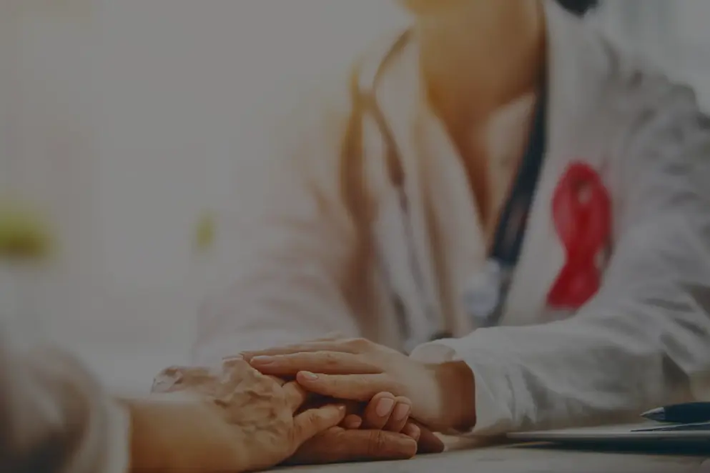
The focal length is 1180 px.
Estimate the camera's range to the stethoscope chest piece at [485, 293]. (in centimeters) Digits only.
105.3
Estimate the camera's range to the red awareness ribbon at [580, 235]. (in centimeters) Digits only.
108.7
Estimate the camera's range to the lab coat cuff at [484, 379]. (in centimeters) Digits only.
101.6
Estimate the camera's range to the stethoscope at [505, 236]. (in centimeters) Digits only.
106.8
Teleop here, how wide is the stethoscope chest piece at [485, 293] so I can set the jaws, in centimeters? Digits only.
3.6
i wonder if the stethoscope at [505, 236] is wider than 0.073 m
yes
